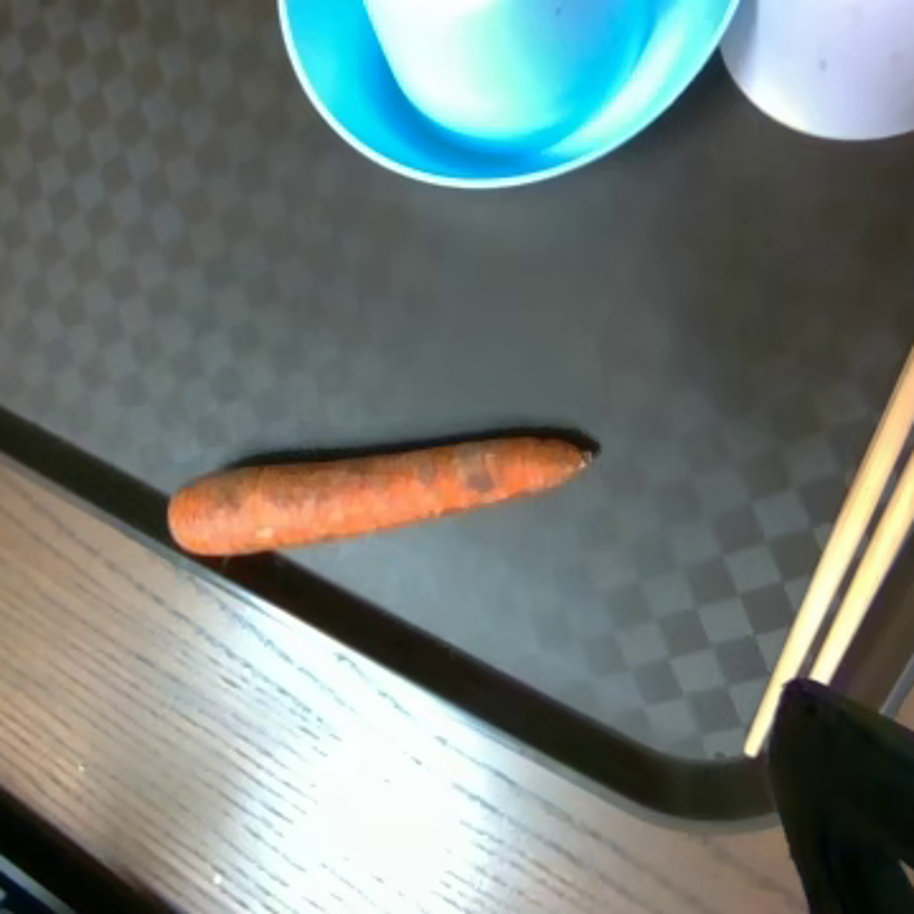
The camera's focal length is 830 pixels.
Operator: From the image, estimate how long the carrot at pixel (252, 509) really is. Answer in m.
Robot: about 0.133 meters
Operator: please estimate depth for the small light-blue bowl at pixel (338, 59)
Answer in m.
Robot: about 0.228 meters
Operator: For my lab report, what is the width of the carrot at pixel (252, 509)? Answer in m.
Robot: about 0.023 meters
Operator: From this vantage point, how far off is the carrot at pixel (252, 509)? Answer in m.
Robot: about 0.258 meters
